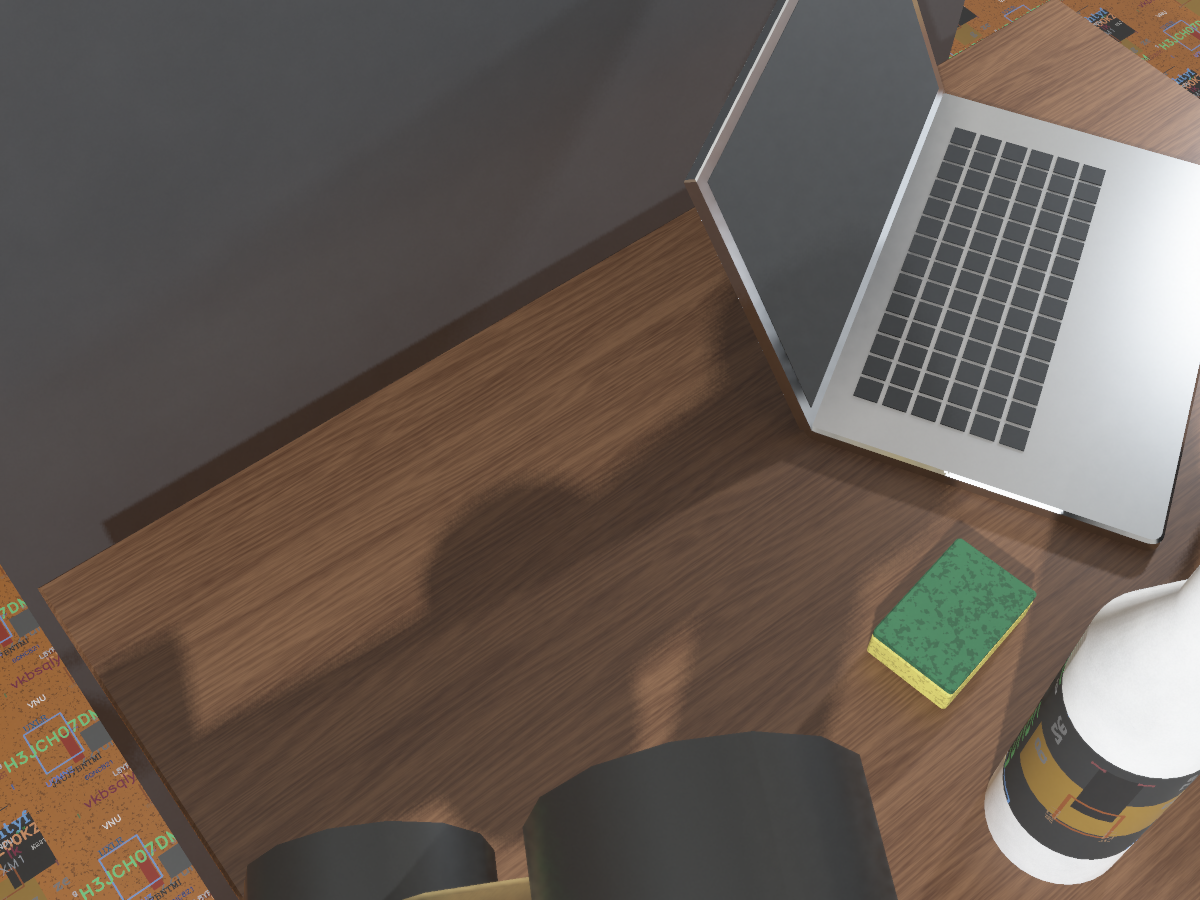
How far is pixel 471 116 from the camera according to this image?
965 mm

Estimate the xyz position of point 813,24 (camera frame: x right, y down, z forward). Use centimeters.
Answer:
(13.1, -26.2, 90.5)

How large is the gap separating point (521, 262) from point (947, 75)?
0.356 meters

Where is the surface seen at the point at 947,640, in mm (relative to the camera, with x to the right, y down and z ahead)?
(195, 107, 828)

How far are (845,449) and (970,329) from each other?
5.04 inches

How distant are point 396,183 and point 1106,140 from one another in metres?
0.517

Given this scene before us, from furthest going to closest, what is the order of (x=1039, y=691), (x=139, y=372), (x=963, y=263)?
(x=963, y=263), (x=139, y=372), (x=1039, y=691)

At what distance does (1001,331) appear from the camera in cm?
97.2

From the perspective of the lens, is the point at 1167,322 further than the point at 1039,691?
Yes

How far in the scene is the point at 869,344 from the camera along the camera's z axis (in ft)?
3.160

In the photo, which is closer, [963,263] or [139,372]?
[139,372]

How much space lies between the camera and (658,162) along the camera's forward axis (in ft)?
3.756

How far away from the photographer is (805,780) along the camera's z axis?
1.121 ft

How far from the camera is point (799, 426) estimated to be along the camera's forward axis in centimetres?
92.7

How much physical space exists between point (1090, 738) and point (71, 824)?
1.339 metres

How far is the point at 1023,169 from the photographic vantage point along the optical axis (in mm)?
1056

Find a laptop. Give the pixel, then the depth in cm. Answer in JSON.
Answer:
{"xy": [957, 272], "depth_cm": 100.0}

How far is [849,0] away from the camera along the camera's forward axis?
37.33 inches
